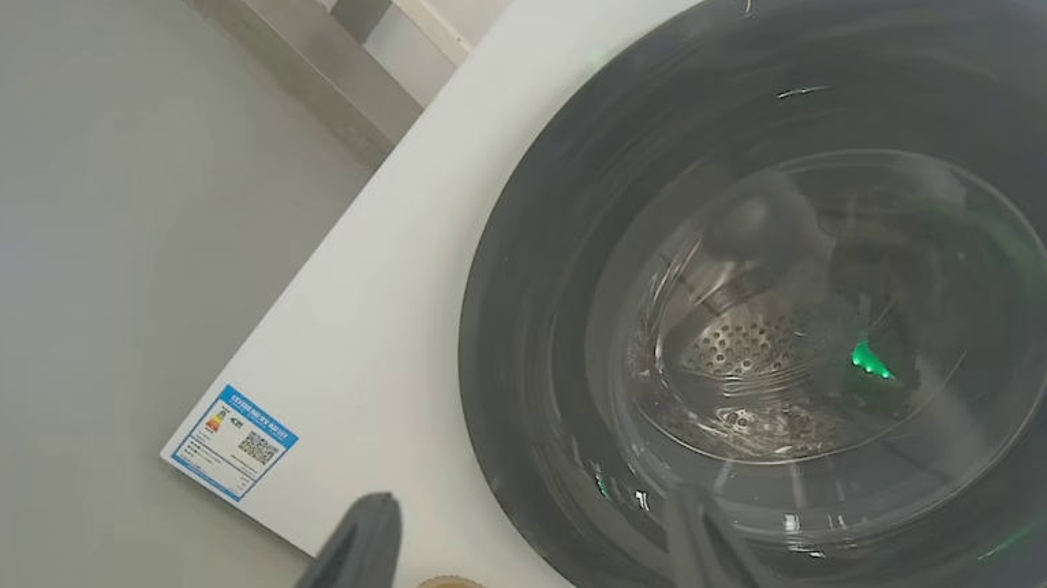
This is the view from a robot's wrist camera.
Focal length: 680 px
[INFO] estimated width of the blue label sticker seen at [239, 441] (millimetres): 63
